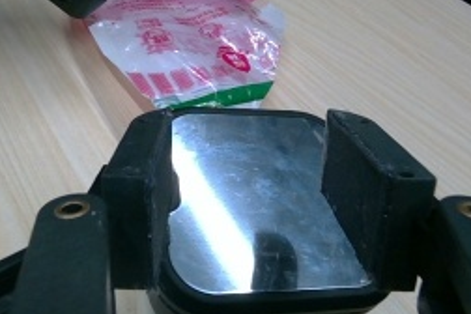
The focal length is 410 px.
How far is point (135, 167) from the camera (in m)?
0.07
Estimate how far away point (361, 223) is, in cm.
8.2
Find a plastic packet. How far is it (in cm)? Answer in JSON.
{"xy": [185, 28], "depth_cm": 29.1}
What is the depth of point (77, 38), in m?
0.30
